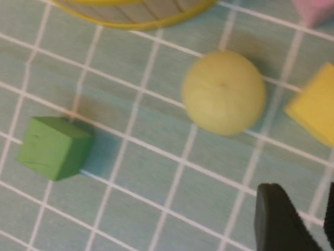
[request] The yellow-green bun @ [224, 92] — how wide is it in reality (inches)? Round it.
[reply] It's about 2 in across.
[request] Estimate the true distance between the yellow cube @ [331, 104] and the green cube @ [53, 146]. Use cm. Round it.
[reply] About 19 cm.
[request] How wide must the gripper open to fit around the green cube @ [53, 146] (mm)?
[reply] That'd be about 49 mm.
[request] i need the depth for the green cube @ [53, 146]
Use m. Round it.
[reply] Looks like 0.23 m.
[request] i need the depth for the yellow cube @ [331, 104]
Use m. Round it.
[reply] The yellow cube @ [331, 104] sits about 0.19 m away.
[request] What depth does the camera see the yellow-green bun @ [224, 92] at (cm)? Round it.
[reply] About 20 cm from the camera.
